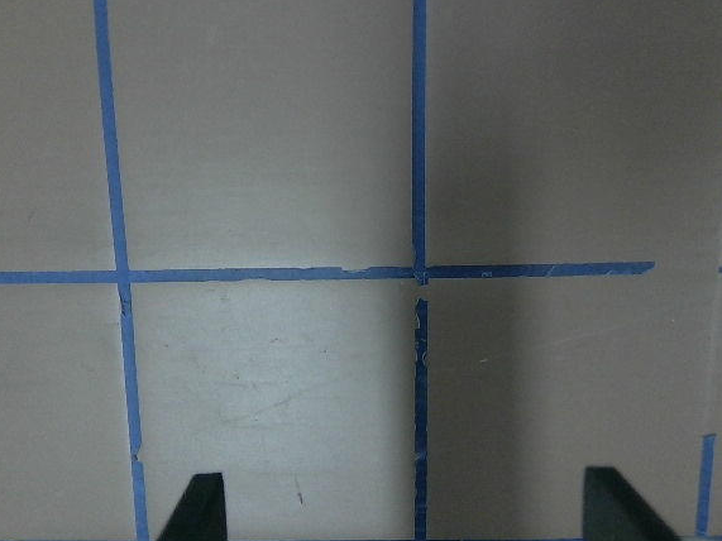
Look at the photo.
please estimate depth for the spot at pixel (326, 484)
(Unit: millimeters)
500 millimeters
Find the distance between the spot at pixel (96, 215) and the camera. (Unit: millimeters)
464 millimeters
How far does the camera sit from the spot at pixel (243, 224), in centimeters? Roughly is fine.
47 centimeters
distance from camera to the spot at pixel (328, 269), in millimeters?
471 millimeters
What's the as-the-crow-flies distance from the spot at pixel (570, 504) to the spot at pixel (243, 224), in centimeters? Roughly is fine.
36 centimeters
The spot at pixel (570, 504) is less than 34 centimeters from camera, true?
no
